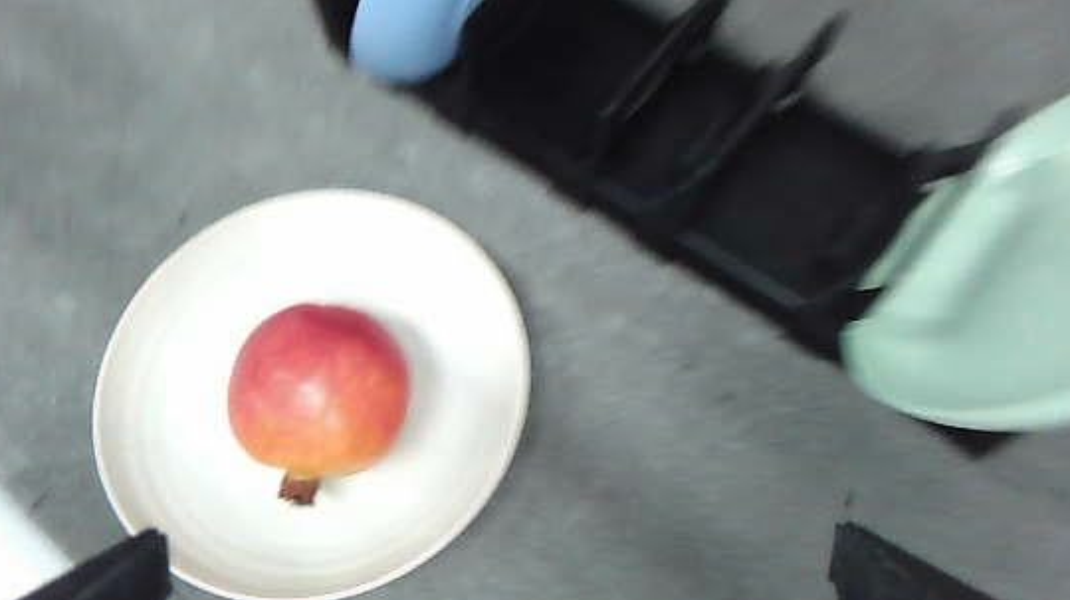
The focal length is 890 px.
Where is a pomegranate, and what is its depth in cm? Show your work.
Position in the image: (318, 389)
Opposite edges: (242, 443), (395, 341)
Span in pixels = sqrt((395 - 242)^2 + (443 - 341)^2) = 184 px
Physical span: about 7.7 cm
Distance = focal length * physical span / span in pixels = 890 * 7.7 / 184 = 37.2 cm
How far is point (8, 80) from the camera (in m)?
0.526
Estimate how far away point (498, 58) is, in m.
0.474
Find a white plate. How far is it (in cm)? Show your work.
Position in the image: (375, 254)
Opposite edges: (96, 397), (528, 397)
Span in pixels = 528 - 96 = 432 px
Physical span: about 20.2 cm
Distance = focal length * physical span / span in pixels = 890 * 20.2 / 432 = 41.6 cm
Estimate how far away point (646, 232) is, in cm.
44.6
